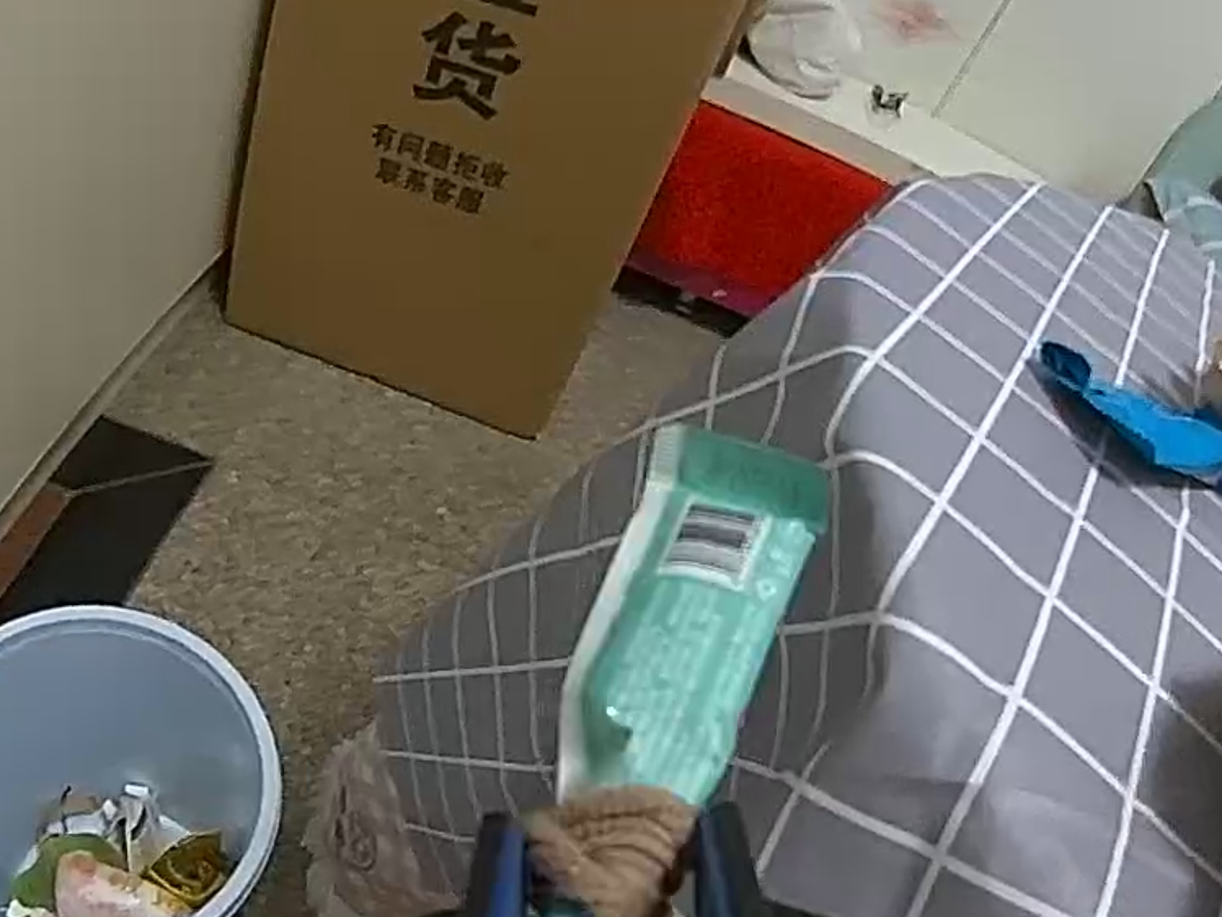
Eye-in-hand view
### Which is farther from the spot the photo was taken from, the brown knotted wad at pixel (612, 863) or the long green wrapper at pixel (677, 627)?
The long green wrapper.

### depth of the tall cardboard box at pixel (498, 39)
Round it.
~87 centimetres.

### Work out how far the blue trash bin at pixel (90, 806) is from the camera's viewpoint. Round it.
~71 centimetres.

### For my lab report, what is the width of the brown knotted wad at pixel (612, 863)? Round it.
~2 centimetres.

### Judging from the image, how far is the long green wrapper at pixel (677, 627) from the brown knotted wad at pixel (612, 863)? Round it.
~4 centimetres.

